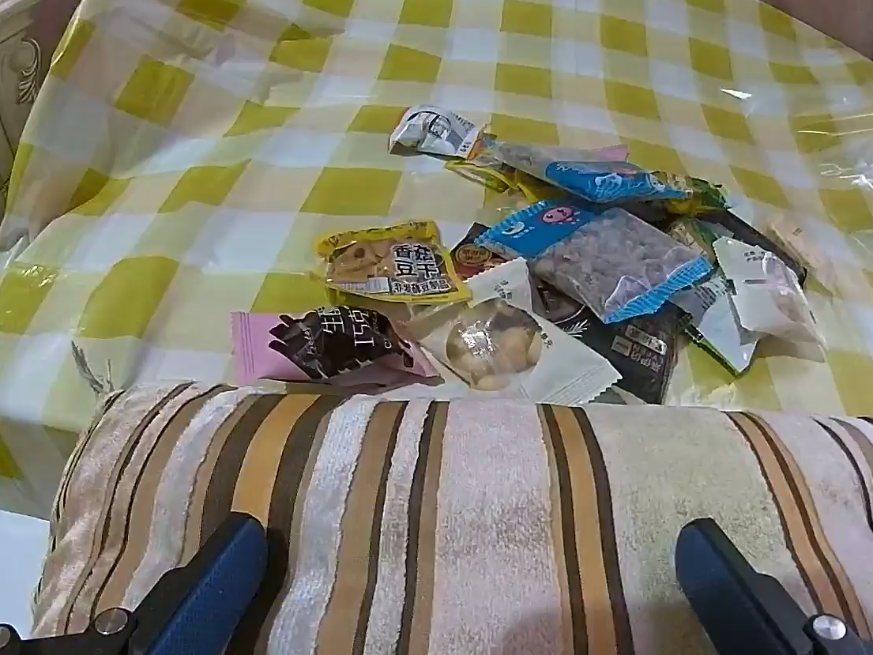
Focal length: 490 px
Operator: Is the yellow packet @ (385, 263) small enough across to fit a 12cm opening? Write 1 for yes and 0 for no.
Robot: 1
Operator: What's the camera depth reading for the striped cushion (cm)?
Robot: It's 9.0cm away.
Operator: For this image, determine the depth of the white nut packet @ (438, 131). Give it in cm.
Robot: The depth is 30.8cm.
